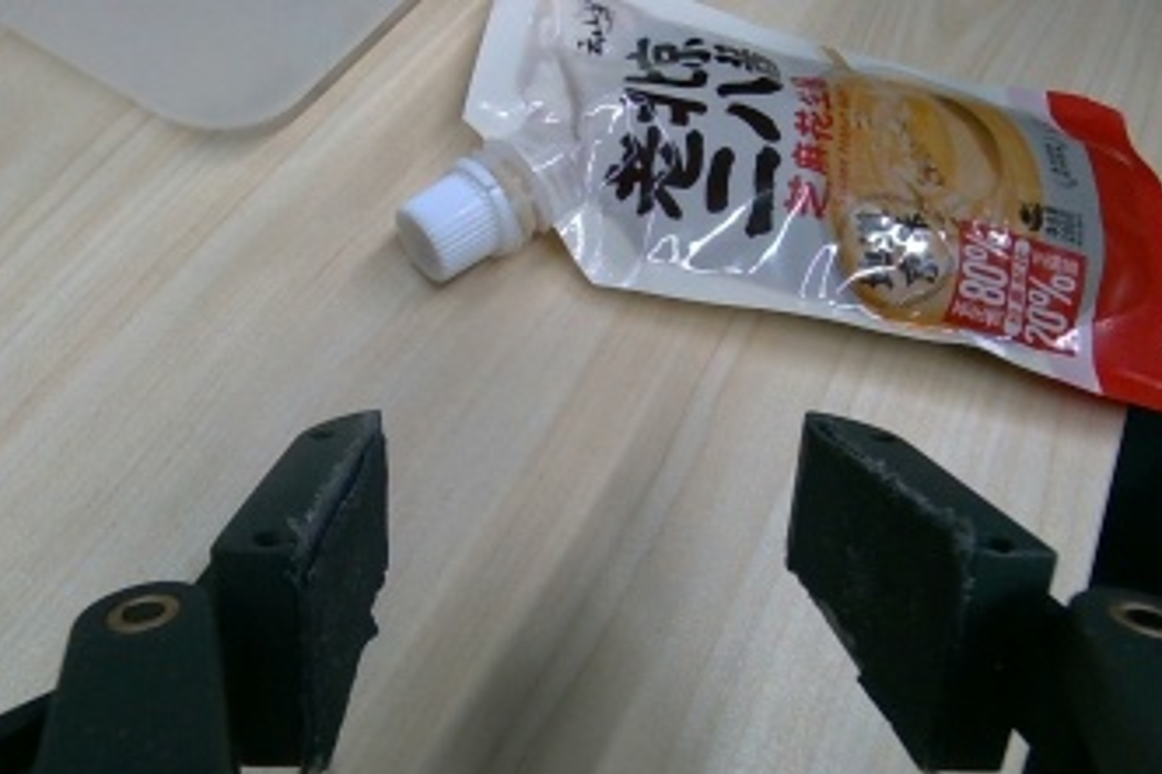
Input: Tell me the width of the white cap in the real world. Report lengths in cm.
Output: The real-world width of the white cap is close to 2.3 centimetres.
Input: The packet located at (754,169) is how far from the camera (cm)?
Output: As far as I can tell, the packet located at (754,169) is 15.9 centimetres from the camera.
